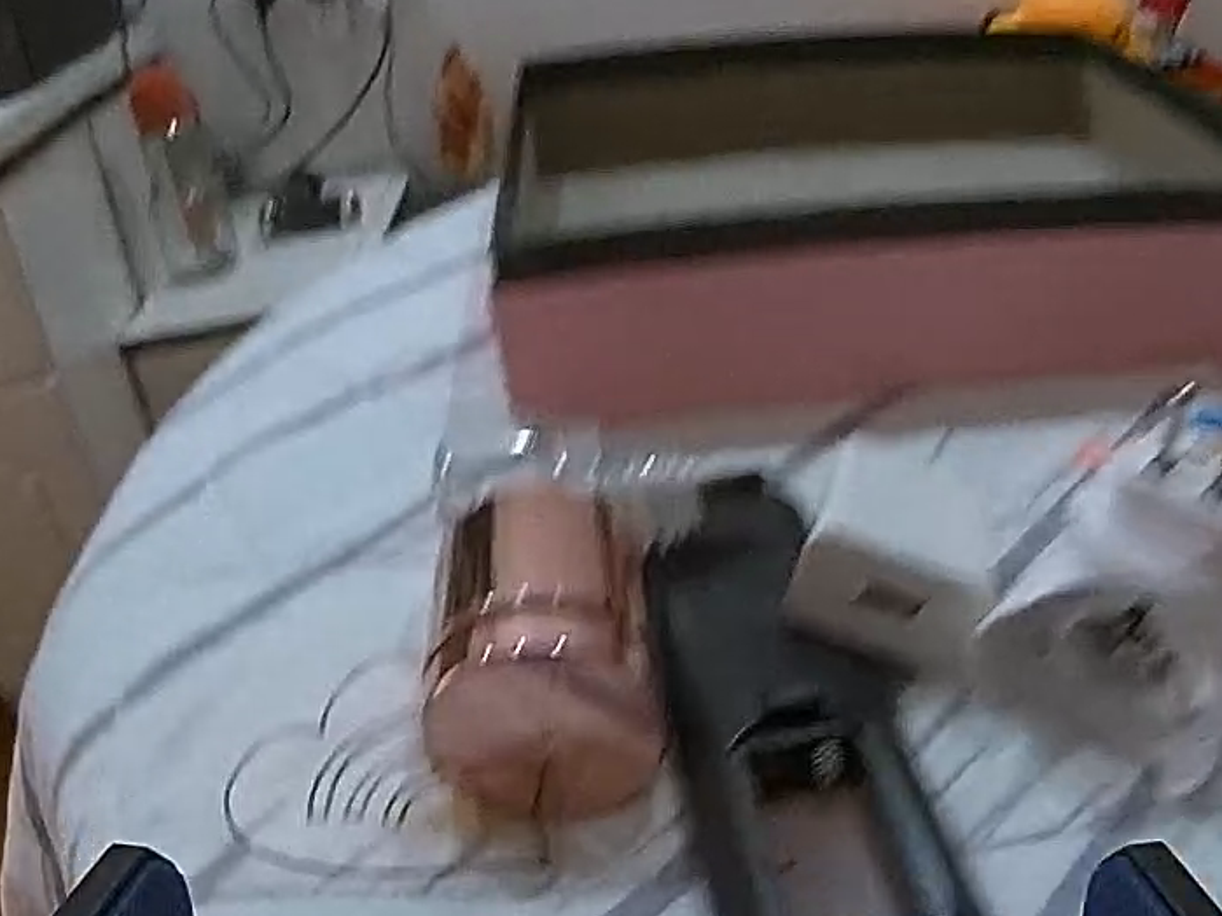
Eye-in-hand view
The physical length of the rose-gold metal cylinder comes to roughly 68 mm.
The true width of the rose-gold metal cylinder is 40 mm.
The rose-gold metal cylinder lies at roughly 188 mm from the camera.
